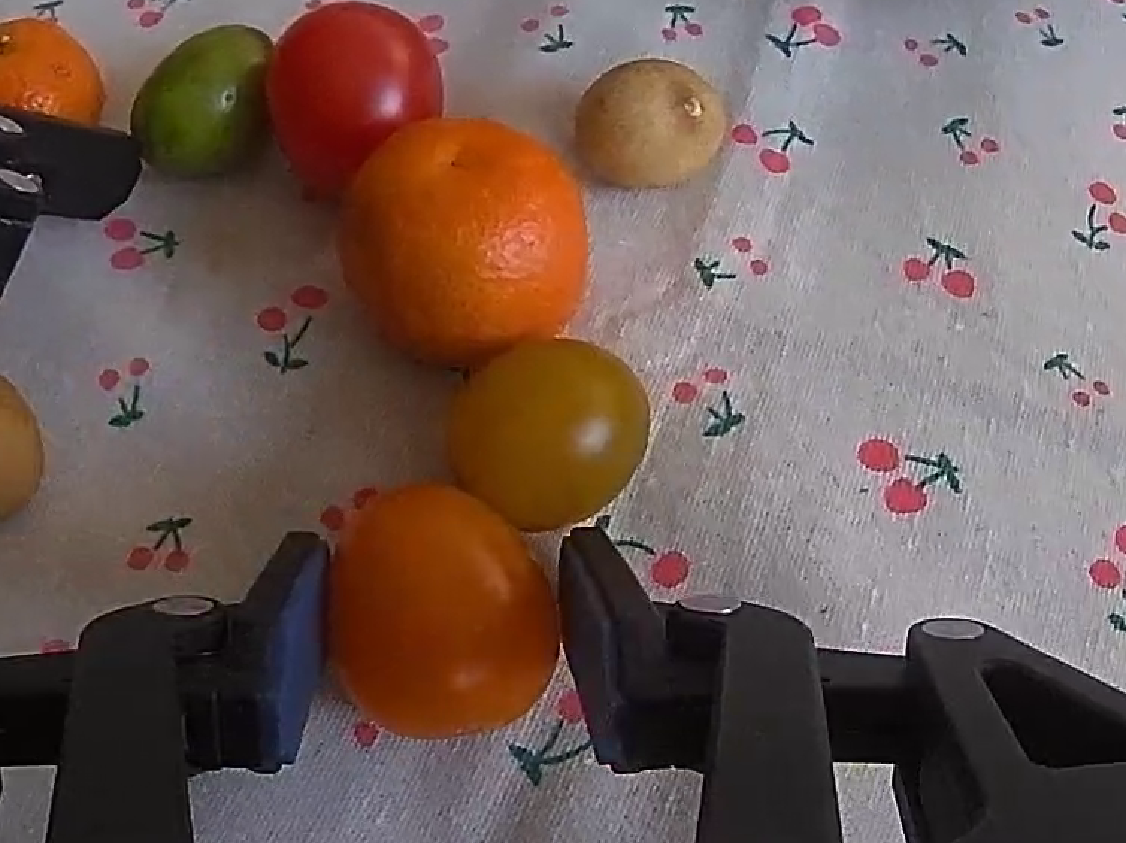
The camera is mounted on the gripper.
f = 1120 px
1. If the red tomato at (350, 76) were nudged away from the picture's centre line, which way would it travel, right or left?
Left
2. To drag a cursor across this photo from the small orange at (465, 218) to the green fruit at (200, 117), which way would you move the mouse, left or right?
Left
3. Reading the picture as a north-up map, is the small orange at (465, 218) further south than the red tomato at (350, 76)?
Yes
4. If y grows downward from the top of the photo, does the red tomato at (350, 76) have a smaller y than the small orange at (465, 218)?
Yes
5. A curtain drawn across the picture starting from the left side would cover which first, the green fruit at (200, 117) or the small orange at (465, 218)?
The green fruit
